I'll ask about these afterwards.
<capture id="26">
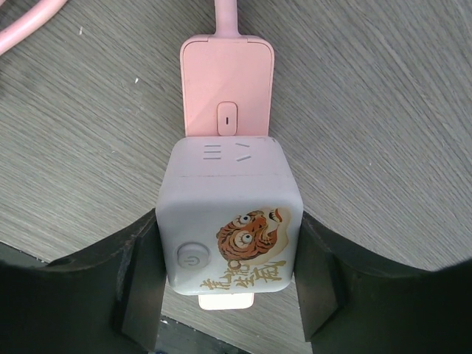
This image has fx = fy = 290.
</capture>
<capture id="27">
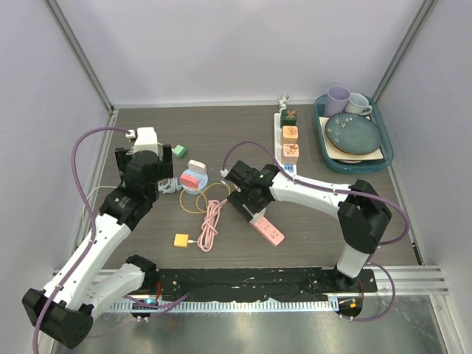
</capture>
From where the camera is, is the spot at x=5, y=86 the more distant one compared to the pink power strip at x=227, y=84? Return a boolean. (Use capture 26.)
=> true
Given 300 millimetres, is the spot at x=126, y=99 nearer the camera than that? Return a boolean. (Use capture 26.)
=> true
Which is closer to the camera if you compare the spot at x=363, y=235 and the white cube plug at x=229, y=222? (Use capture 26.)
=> Looks like the white cube plug at x=229, y=222.
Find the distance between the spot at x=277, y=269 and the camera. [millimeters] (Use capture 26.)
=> About 123 millimetres from the camera.
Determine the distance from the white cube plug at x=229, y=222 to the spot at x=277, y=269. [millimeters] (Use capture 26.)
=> About 33 millimetres.
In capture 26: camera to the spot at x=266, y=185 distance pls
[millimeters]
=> I'd say 111 millimetres.
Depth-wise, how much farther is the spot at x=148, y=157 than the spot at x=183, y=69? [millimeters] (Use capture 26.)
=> It's 54 millimetres farther away.
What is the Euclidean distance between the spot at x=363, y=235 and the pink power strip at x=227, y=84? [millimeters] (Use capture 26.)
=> That's roughly 172 millimetres.
